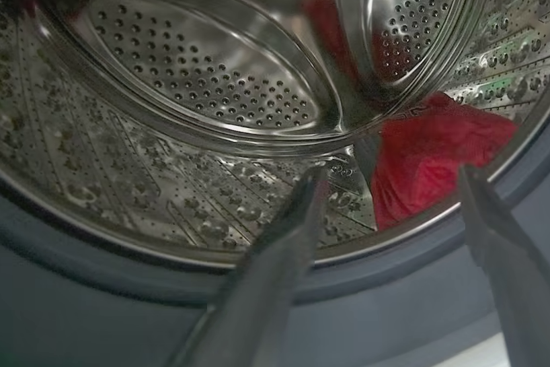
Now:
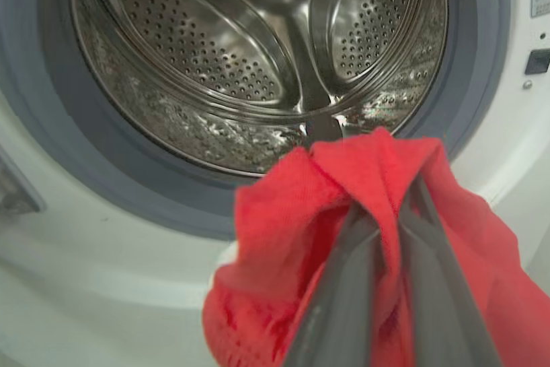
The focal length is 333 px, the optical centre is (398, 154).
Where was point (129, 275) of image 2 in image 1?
out of view
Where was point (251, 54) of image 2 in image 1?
[273, 72]
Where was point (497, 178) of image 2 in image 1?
out of view
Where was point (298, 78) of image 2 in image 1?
[334, 90]
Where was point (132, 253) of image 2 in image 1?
out of view
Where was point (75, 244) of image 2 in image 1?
out of view
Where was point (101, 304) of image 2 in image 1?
out of view
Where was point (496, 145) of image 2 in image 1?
out of view
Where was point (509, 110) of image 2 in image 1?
out of view
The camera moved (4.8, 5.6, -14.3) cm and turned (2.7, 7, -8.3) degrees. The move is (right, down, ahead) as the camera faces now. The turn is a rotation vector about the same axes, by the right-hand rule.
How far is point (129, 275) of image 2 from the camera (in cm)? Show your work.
Match in image 1: out of view, so can't triangulate
Depth ≈ 30.0 cm
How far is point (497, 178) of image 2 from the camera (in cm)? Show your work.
Match in image 1: out of view, so can't triangulate
Depth ≈ 37.3 cm
